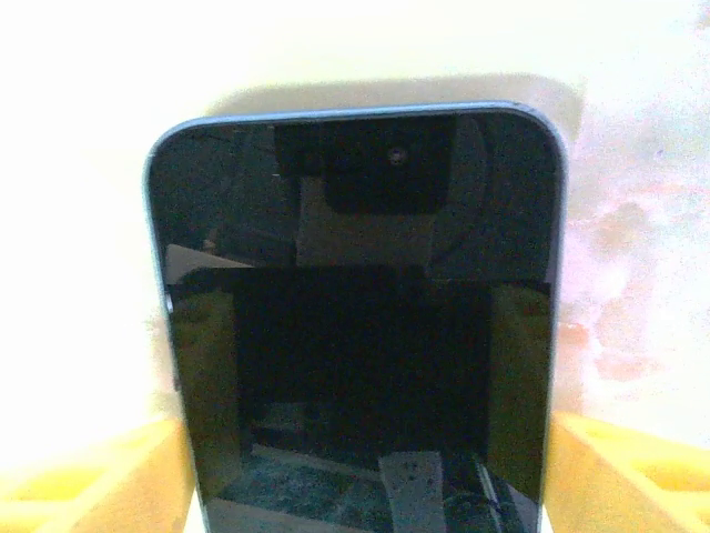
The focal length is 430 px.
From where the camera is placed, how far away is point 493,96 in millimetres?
80

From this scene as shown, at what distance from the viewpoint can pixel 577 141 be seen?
0.082 metres

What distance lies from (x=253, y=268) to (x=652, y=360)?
0.086 meters

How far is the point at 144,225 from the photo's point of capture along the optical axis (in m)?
0.085

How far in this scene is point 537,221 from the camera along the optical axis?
0.074 meters

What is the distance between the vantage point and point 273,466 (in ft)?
0.286

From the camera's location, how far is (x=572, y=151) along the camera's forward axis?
0.082 meters

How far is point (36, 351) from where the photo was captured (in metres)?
0.091

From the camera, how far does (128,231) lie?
85 millimetres

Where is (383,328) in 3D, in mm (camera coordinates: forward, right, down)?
(79, 5, 11)

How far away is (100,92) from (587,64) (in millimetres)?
90

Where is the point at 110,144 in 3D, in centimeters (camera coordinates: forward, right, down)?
(8.1, -4.7, -2.3)

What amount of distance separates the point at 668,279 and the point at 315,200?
74 millimetres

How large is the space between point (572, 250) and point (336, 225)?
49 mm

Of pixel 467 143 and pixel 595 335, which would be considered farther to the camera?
pixel 595 335

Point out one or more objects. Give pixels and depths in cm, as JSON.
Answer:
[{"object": "held phone", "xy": [356, 333], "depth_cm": 7.9}]
